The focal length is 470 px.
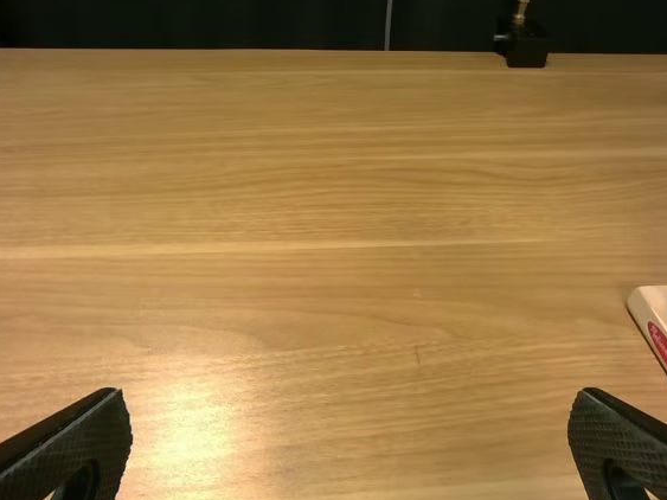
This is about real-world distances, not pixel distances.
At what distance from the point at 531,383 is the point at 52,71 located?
0.548 metres

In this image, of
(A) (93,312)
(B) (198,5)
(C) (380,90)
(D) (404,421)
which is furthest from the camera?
(B) (198,5)

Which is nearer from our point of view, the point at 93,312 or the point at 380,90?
the point at 93,312

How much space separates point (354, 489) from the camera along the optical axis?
19.6cm

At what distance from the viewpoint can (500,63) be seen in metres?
0.555

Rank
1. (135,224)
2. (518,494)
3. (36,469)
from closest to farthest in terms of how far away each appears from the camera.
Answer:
(36,469) < (518,494) < (135,224)

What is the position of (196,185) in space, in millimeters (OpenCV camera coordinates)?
(-105, -49, 356)

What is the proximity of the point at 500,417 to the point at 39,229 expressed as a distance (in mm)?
310

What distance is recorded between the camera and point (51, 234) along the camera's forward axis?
0.311 metres

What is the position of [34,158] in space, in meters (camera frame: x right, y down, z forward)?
(-0.242, -0.074, 0.378)

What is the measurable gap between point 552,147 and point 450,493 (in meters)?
0.327

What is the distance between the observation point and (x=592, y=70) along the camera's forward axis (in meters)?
0.548

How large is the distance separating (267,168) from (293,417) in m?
0.214

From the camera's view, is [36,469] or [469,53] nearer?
[36,469]

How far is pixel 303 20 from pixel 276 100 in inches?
6.26

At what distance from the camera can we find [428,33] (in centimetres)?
57.2

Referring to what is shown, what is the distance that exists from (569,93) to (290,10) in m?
0.331

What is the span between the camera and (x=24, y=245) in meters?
0.302

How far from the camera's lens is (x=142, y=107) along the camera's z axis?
0.447 metres

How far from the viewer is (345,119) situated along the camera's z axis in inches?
17.26

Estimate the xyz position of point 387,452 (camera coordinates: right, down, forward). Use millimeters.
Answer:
(25, 92, 208)

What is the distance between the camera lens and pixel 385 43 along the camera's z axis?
1.893 feet

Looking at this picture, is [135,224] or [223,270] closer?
[223,270]
